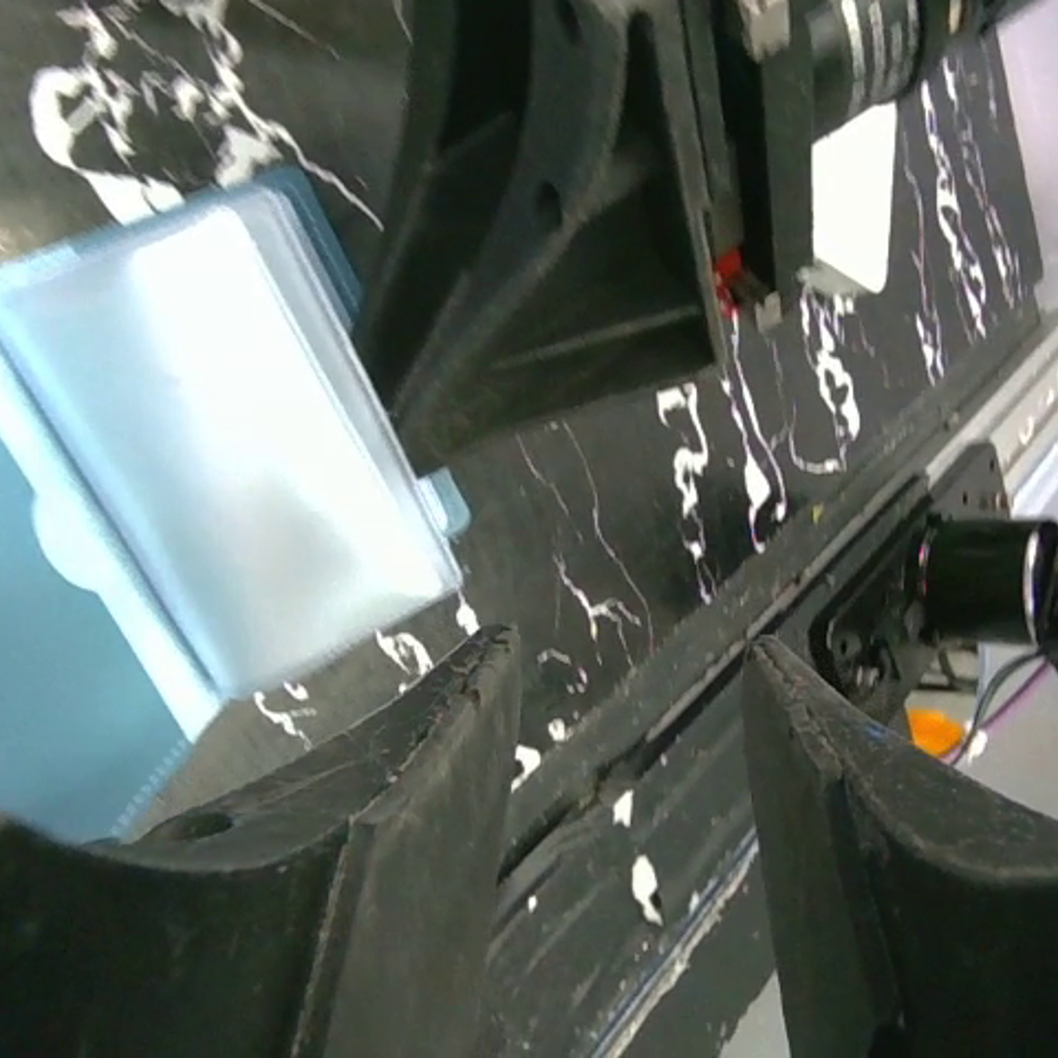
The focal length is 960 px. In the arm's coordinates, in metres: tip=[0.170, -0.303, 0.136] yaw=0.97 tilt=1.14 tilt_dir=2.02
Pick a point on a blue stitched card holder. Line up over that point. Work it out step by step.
Blue stitched card holder: pixel (84, 512)
Spot straight below the gripper: (336, 627)
Error right in the picture ≈ -0.044 m
Error up in the picture ≈ 0.023 m
Picture right, in the arm's axes = (cos(yaw), sin(yaw)) = (cos(0.97), sin(0.97)) = (0.565, 0.825)
Picture up, in the arm's axes = (-sin(yaw), cos(yaw)) = (-0.825, 0.565)
Move = error right × picture right + error up × picture up = -0.044 × (0.565, 0.825) + 0.023 × (-0.825, 0.565) = (-0.044, -0.023) m
Target = tip + move = (0.170, -0.303) + (-0.044, -0.023) = (0.126, -0.326) m
Distance to move = √((-0.044)² + (-0.023)²) = 0.050 m
Lined up already (within 0.02 m)? 0.050 ≥ 0.02, so no
